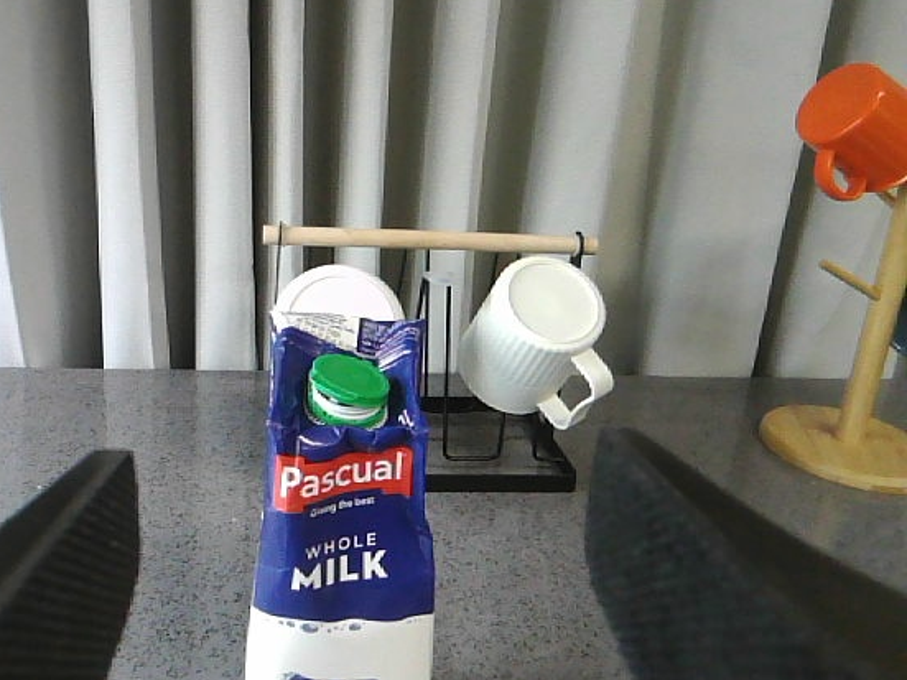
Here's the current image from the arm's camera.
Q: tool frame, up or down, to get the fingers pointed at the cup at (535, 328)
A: The gripper should go down.
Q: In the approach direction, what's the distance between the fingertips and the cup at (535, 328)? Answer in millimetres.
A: About 389 millimetres.
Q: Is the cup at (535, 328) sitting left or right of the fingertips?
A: Should be right.
